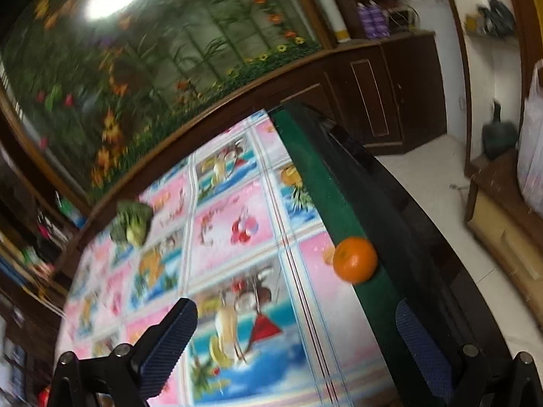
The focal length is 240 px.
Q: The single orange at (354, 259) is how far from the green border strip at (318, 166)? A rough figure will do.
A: 17 cm
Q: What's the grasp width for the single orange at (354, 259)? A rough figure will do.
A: 3 cm
